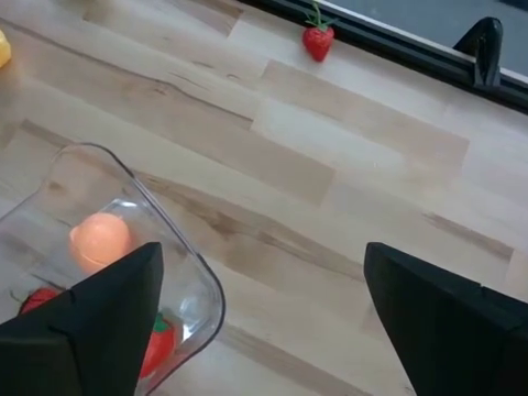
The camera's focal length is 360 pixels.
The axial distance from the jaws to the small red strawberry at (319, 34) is 11.9 inches.
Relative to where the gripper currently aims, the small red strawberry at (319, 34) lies 2.7 inches right and 3.3 inches up.
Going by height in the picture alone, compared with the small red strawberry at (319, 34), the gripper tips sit lower.
